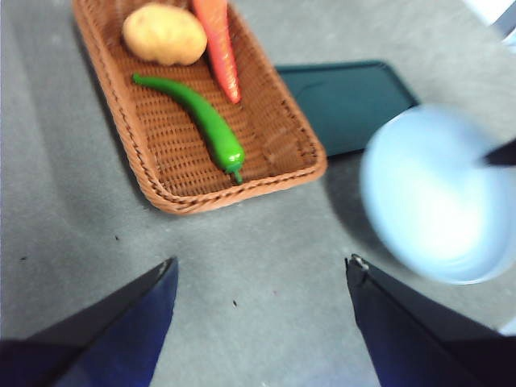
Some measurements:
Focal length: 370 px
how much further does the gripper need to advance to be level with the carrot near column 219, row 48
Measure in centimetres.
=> About 36.4 centimetres.
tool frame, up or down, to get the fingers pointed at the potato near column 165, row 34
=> Up.
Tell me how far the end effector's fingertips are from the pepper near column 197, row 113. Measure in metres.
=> About 0.303 metres.
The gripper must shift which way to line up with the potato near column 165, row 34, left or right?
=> Left.
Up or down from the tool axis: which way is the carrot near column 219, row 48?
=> Up.
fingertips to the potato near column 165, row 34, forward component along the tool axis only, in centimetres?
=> About 33.0 centimetres.
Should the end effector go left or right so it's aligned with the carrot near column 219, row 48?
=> Left.
